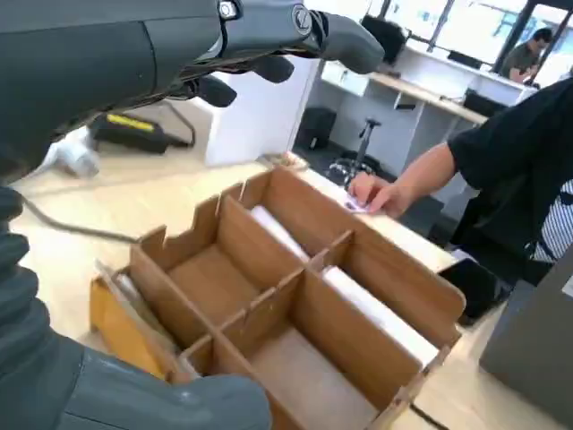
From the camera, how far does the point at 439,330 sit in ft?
0.847

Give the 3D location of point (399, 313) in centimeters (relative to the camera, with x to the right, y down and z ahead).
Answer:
(8.2, 7.1, 27.6)

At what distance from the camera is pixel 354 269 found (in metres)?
0.296

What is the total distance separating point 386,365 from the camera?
0.233 m

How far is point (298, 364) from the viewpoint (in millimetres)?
261

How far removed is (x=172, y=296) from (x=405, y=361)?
152 millimetres

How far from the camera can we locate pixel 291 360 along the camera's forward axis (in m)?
0.262

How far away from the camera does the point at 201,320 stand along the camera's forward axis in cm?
23.8

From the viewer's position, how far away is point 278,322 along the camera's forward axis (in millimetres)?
279

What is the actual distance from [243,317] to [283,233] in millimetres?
103

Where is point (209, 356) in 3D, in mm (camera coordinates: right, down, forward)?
(-47, 88, 239)

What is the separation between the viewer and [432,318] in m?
0.259
